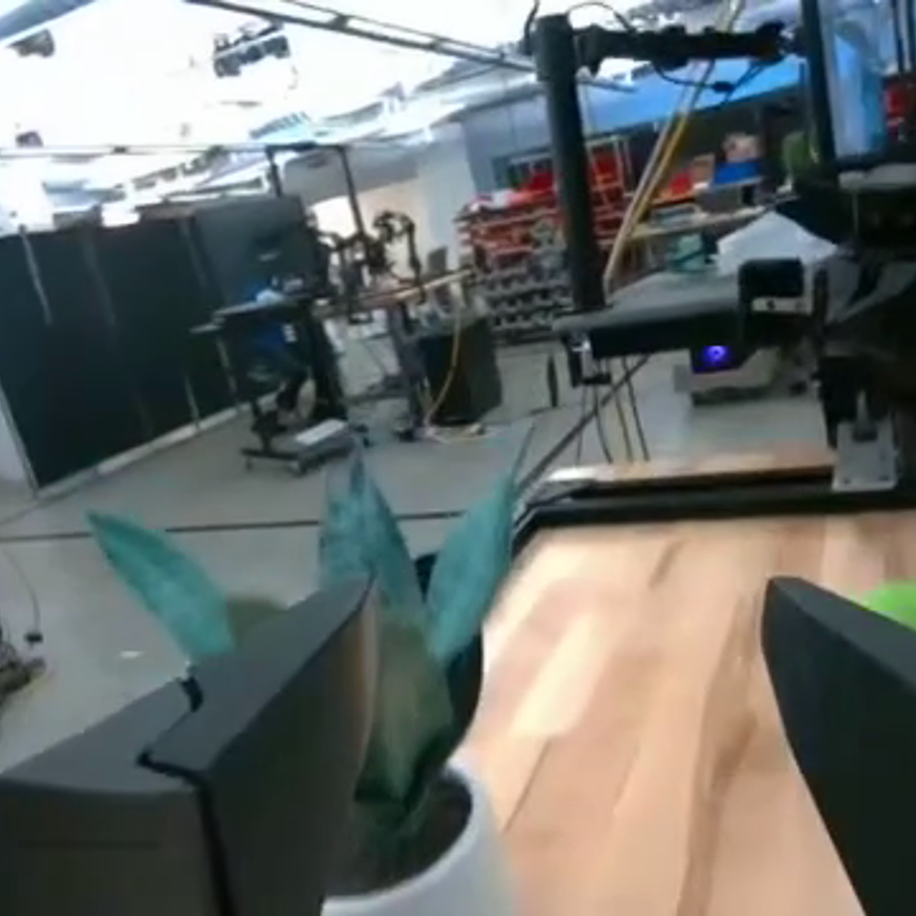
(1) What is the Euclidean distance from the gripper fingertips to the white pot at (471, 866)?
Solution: 10.5 inches
